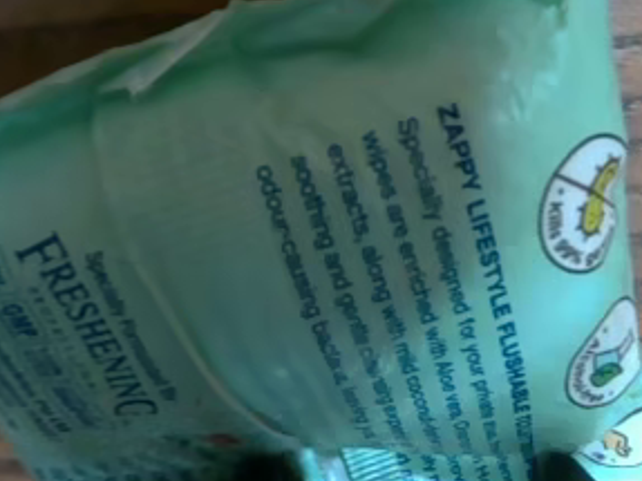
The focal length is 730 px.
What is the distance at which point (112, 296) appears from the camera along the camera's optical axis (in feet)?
0.241

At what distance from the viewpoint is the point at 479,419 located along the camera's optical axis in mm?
81

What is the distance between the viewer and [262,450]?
0.280 ft

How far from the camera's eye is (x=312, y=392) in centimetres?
7.8

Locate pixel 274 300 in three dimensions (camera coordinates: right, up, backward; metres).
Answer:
(-0.004, -0.006, -0.072)

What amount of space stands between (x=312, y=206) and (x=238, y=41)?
0.018 metres

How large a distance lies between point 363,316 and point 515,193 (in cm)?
1.9

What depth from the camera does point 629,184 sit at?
0.311 feet

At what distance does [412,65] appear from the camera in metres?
0.064

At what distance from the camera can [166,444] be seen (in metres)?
0.084

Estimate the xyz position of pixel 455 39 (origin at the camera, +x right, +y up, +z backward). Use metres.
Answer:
(0.012, 0.018, -0.064)

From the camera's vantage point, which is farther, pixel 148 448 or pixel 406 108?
pixel 148 448

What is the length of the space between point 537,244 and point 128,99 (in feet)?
0.137

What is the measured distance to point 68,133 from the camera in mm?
71

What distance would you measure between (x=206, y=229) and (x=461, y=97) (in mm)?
27

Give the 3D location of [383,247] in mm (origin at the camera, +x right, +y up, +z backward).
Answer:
(6, -1, -70)

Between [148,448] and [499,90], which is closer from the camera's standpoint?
[499,90]

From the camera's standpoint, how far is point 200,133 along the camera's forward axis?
0.068m

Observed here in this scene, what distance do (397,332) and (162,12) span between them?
4.8cm
